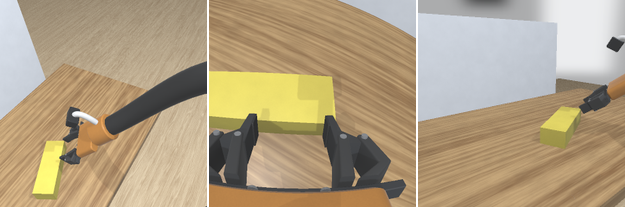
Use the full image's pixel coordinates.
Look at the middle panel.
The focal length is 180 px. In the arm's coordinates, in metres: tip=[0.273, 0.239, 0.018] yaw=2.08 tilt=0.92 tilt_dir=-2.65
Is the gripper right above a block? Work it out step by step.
Block: pixel (262, 97)
Going straight down, the gripper lands at: (288, 144)
Offset right in the picture ≈ -0.029 m
Offset up in the picture ≈ 0.038 m
Picture right, in the arm's axes = (cos(yaw), sin(yaw)) = (cos(2.08), sin(2.08)) = (-0.487, 0.873)
Picture up, in the arm's axes = (-sin(yaw), cos(yaw)) = (-0.873, -0.487)
Move = offset right × picture right + offset up × picture up = -0.029 × (-0.487, 0.873) + 0.038 × (-0.873, -0.487) = (-0.019, -0.044) m
New position = tip + move = (0.273, 0.239) + (-0.019, -0.044) = (0.254, 0.195) m
Distance to move = √((-0.019)² + (-0.044)²) = 0.048 m
Lined up (within 0.02 m)? 0.048 ≥ 0.02, so no
